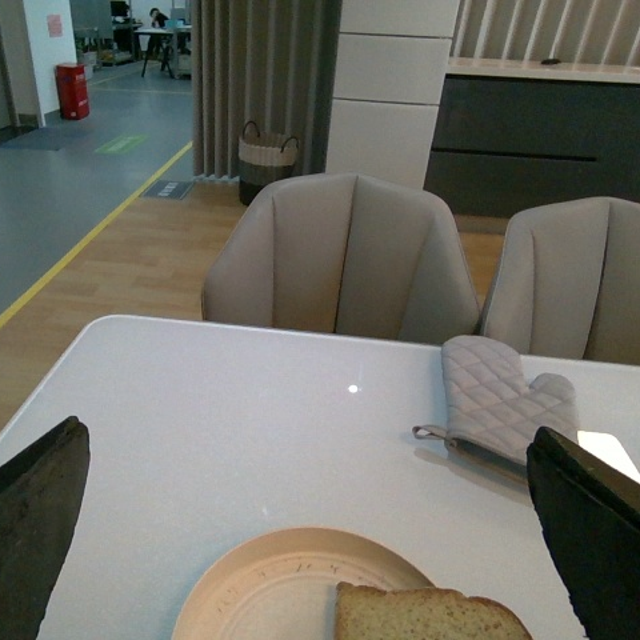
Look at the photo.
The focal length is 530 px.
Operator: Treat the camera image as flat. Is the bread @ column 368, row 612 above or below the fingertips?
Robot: Below.
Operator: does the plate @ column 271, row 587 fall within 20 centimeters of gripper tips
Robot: No.
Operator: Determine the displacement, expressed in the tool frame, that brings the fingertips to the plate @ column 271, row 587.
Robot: Right by 0.3 centimeters, down by 33.6 centimeters, forward by 19.4 centimeters.
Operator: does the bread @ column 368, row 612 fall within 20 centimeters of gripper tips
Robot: No.
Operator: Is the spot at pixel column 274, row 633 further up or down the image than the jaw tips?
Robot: Down.
